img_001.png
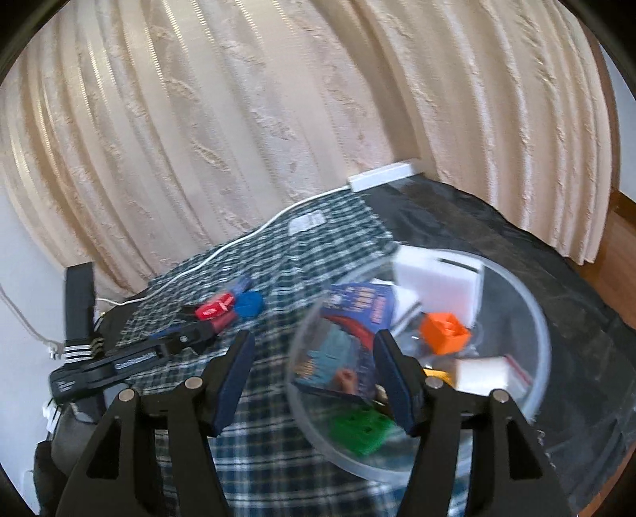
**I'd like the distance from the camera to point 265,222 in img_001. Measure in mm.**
604 mm.

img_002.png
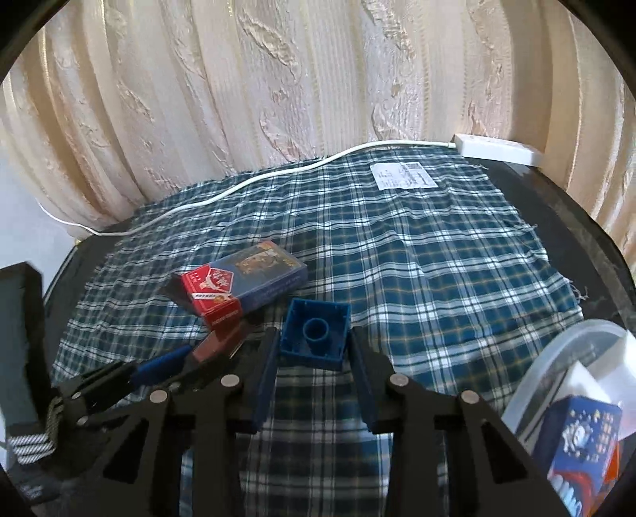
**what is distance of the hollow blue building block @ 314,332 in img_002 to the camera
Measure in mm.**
123 mm.

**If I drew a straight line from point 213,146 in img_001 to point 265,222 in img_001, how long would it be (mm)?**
235 mm.

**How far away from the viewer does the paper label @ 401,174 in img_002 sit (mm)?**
295 mm.

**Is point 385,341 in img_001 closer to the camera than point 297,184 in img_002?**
Yes.

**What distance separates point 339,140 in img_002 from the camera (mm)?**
350 mm.

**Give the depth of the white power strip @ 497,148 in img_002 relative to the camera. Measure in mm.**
284 mm.

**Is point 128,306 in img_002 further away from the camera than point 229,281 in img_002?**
Yes.

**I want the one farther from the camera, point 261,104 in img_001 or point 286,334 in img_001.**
Point 261,104 in img_001.

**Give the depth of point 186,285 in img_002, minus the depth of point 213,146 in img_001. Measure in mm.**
-289 mm.

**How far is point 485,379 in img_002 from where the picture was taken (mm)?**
116 mm.

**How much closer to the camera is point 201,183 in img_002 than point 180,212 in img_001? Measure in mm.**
116 mm.

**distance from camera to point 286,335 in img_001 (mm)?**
279 mm.

